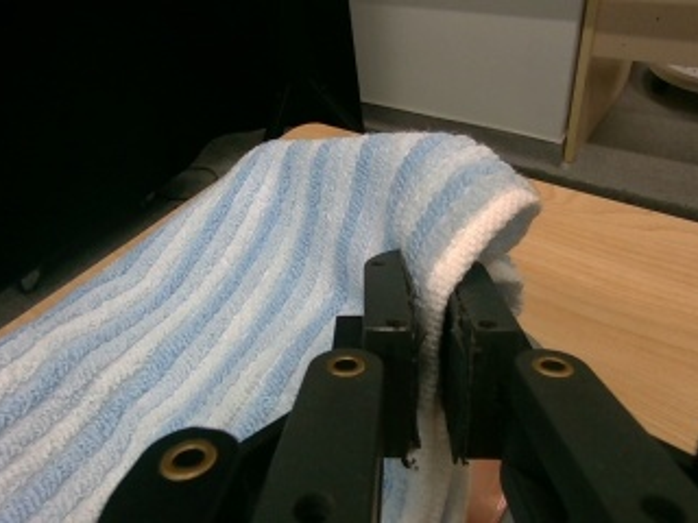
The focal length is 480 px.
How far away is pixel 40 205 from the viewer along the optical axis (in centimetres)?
108.7

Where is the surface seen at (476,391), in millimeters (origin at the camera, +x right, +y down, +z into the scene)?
(21, 21, 76)

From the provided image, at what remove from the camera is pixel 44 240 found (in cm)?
112.6

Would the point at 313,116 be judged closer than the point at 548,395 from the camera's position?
No

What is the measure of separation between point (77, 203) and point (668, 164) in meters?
1.54

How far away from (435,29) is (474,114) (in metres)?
0.27

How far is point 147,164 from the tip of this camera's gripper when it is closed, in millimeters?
1251

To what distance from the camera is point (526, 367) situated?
68mm

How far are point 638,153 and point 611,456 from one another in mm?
1554

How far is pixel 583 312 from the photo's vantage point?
293 millimetres

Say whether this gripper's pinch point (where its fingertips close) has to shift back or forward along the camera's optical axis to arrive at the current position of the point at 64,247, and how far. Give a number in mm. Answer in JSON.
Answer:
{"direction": "forward", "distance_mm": 1052}

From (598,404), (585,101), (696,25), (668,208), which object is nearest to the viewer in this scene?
(598,404)

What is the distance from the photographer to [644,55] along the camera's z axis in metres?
1.09

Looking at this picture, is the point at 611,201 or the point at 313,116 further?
the point at 313,116

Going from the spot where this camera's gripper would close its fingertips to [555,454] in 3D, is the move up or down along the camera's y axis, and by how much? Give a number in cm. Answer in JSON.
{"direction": "down", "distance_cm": 1.7}

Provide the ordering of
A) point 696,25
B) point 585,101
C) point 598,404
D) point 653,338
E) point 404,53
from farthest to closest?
point 404,53 > point 585,101 > point 696,25 > point 653,338 > point 598,404

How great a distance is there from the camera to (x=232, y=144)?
1496 mm

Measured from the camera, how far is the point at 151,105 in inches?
46.15

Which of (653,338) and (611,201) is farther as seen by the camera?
(611,201)

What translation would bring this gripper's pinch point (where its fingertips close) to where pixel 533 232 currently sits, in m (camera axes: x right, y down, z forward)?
(0.125, -0.029, 0.243)

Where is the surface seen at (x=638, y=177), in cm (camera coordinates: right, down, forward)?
(79.7, -23.2, 125.1)

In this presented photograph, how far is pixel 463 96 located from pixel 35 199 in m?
1.14

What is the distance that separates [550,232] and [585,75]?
1.05 meters

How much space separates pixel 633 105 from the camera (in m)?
1.51

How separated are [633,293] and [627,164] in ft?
3.98

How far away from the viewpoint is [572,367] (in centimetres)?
6.7

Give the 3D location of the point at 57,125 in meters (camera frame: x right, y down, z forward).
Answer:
(-0.620, -0.292, 1.048)
